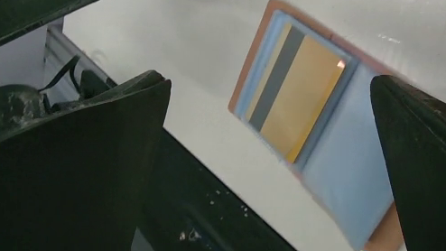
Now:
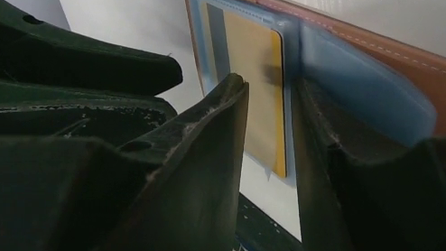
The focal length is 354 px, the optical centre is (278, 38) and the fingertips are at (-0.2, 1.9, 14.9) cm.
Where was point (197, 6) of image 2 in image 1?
[278, 25]
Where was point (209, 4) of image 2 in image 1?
[293, 27]
